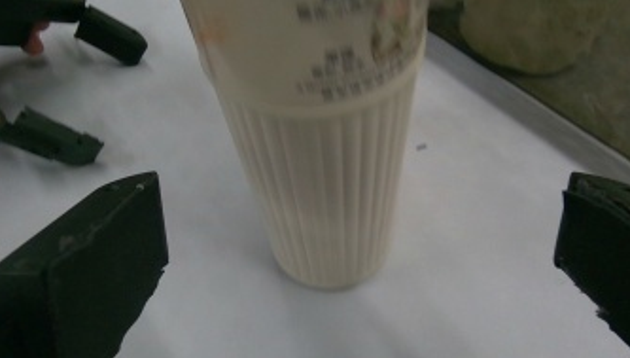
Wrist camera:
Query: What's the distance to the spot at (x=436, y=315) from the camera position?
A. 17 cm
B. 4 cm
C. 6 cm
D. 10 cm
Result: A. 17 cm
Query: Camera distance of the spot at (x=557, y=65)?
A. 21 cm
B. 34 cm
Result: A. 21 cm
Query: Depth reading at the spot at (x=434, y=143)?
A. 14 cm
B. 35 cm
C. 9 cm
D. 22 cm
Result: D. 22 cm
Query: depth of the bottle @ (x=324, y=114)
A. 10 cm
B. 22 cm
Result: A. 10 cm
Query: The spot at (x=511, y=313) is how far from the camera?
A. 17 cm
B. 8 cm
Result: A. 17 cm
Query: Which object has the greater depth, the spot at (x=95, y=46) or the spot at (x=415, y=25)?
A. the spot at (x=415, y=25)
B. the spot at (x=95, y=46)
Result: B. the spot at (x=95, y=46)
Query: Compute the norm of the vector from the spot at (x=511, y=313) to the bottle @ (x=324, y=114).
A. 9 cm
B. 13 cm
Result: B. 13 cm
